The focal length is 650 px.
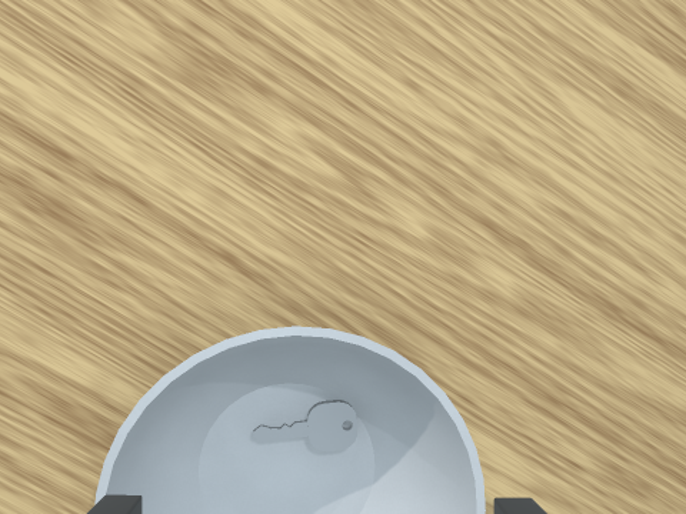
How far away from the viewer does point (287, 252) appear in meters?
0.247

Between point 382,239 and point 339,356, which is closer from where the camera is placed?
point 339,356

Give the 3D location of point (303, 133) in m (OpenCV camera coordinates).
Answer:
(-0.015, -0.047, 0.243)

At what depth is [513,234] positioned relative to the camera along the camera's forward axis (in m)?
0.259

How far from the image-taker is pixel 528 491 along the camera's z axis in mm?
271

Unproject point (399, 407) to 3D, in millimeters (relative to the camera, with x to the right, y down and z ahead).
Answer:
(21, 56, 239)

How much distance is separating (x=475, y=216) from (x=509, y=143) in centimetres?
3.1

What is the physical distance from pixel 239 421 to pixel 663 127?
8.02 inches

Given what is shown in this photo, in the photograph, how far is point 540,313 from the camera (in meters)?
0.264

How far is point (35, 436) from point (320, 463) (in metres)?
0.110

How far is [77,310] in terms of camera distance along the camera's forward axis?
237mm

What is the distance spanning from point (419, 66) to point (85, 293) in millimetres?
153

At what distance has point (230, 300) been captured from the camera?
24.5 centimetres

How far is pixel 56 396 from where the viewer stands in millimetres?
239

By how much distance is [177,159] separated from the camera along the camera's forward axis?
0.779ft
